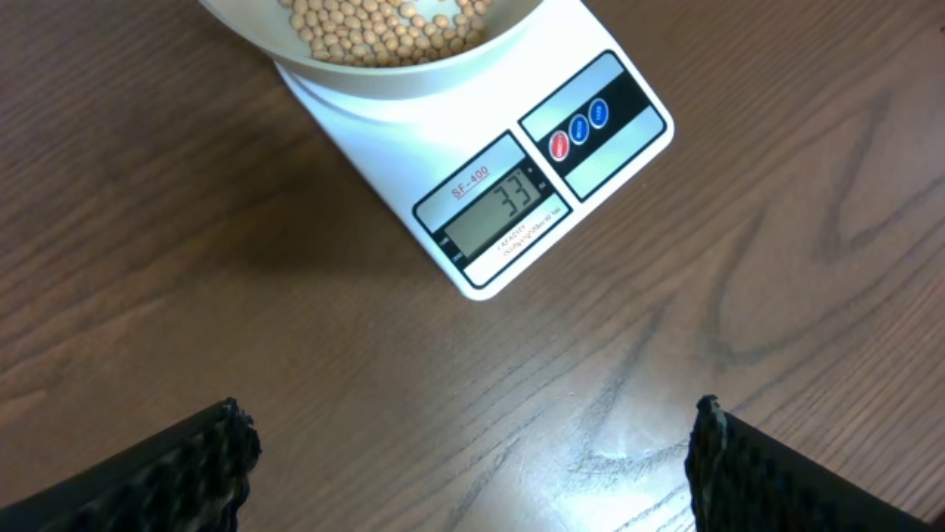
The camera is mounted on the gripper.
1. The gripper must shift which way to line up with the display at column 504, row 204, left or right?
Compared with the jaws, the display at column 504, row 204 is off to the right.
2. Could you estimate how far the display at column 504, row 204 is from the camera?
The camera sees the display at column 504, row 204 at a depth of 252mm.
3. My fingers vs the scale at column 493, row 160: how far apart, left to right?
Lining my fingers up with the scale takes a sideways move of 9mm right.
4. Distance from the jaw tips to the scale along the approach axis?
The axial distance from the jaws to the scale is 179mm.
